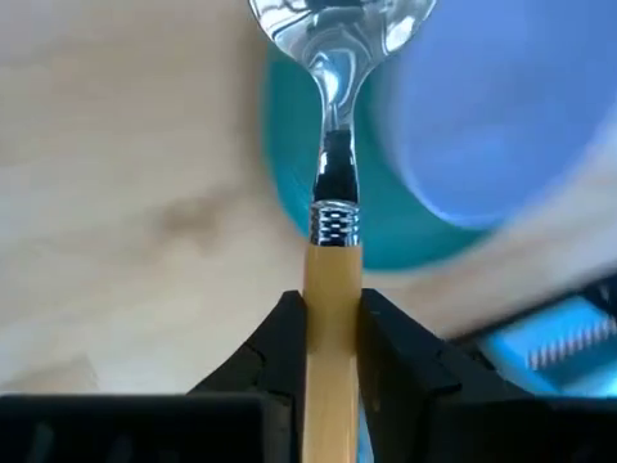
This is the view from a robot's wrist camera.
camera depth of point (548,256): 44 cm
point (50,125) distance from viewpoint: 21 cm
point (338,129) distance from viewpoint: 10 cm
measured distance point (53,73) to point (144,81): 4 cm
